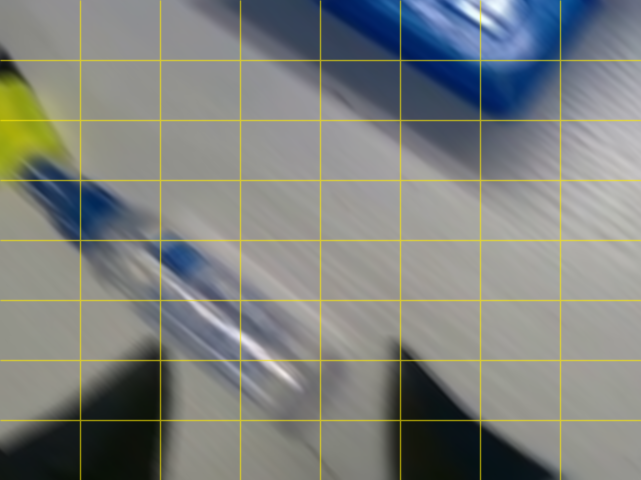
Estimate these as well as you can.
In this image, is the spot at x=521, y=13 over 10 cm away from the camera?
Yes
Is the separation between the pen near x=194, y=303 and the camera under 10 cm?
No
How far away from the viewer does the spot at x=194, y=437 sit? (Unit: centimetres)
30.6 cm.
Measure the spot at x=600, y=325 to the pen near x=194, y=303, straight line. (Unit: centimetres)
Around 13.1 cm, point to point.
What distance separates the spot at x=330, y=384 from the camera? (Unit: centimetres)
Roughly 29.5 cm from the viewpoint.
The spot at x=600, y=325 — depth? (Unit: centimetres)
The camera is 27.5 cm from the spot at x=600, y=325.
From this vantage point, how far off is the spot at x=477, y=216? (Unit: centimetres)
The camera is 28.6 cm from the spot at x=477, y=216.
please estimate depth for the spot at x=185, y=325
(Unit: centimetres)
It's 27.8 cm away.
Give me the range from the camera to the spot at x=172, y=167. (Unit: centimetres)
I'd estimate 31.3 cm.
